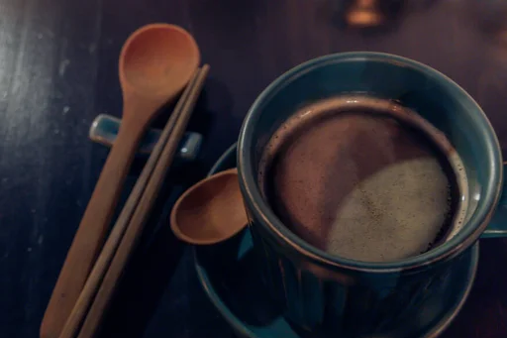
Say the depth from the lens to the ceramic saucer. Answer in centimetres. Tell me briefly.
The camera is 27.9 centimeters from the ceramic saucer.
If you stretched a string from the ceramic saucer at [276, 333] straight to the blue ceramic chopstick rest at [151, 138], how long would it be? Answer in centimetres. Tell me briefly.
Approximately 10.8 centimeters.
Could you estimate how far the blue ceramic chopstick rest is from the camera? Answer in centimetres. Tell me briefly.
32.2 centimeters, roughly.
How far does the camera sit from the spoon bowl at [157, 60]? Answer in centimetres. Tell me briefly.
The spoon bowl at [157, 60] sits about 33.3 centimeters away.
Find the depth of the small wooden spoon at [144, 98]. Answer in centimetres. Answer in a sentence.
The camera is 32.3 centimeters from the small wooden spoon at [144, 98].
